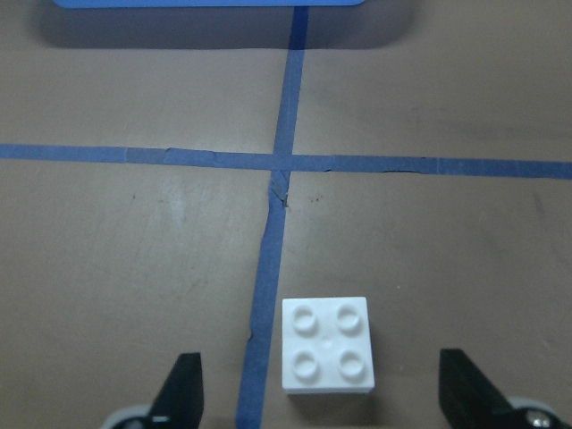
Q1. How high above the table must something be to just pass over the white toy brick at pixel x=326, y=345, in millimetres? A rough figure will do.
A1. 23 mm

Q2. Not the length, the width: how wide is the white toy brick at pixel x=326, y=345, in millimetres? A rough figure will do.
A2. 31 mm

